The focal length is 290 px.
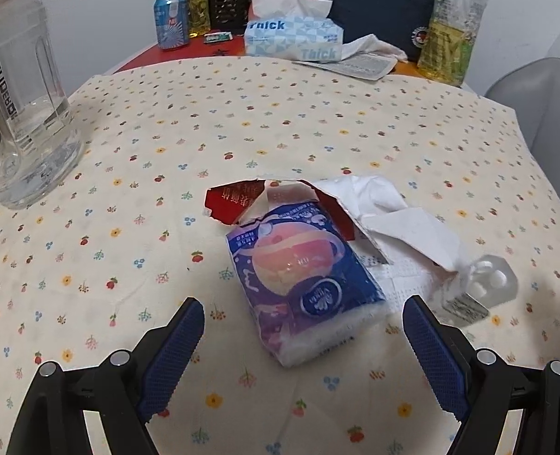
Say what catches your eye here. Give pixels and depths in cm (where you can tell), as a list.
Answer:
- water jug [6, 103]
- torn red wrapper [233, 201]: 15.0 cm
- tissue pack [306, 283]: 12.5 cm
- clear blister sheet [487, 283]

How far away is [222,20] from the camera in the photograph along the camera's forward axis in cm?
53.5

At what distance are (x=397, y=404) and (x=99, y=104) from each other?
0.432 m

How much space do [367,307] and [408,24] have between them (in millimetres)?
497

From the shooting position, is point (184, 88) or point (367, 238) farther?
point (184, 88)

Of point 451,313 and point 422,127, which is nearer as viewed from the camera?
point 451,313

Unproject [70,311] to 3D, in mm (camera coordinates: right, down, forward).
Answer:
(-127, 50, 132)

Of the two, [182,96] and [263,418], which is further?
[182,96]

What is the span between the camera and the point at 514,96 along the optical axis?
1.147 ft

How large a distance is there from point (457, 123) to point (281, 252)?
0.927 feet

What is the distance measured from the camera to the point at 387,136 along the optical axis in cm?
24.4

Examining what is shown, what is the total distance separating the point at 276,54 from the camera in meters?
0.345

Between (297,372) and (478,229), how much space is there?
163 millimetres

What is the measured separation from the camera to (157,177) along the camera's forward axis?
202mm

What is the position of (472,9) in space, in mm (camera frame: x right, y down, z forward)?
(282, -332, 258)

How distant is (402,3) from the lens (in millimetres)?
341

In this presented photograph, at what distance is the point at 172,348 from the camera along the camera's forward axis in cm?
8.5

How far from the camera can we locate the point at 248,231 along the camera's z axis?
0.145 m
